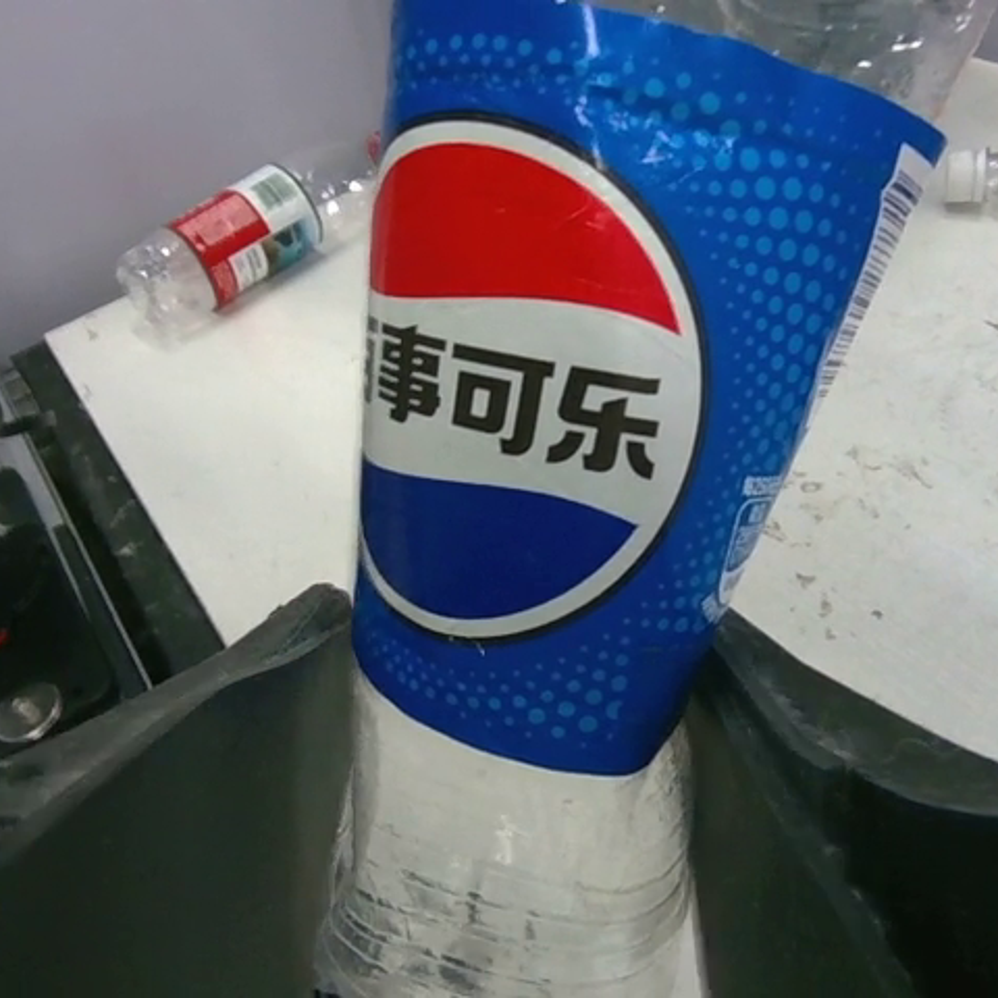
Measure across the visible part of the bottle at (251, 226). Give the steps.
Real span ≈ 6.0 cm
Opposite edges: (229, 188), (278, 271)
Span in pixels = √((278 − 229)² + (271 − 188)²) = 96 px
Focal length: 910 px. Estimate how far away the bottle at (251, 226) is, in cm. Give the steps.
Depth = focal length × real span / span in pixels = 910 × 6.0 / 96 = 56.9 cm
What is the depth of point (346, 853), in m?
0.12
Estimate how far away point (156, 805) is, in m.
0.07
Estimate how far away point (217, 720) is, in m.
0.09
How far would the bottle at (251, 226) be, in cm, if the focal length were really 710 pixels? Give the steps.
Depth = focal length × real span / span in pixels = 710 × 6.0 / 96 = 44.4 cm
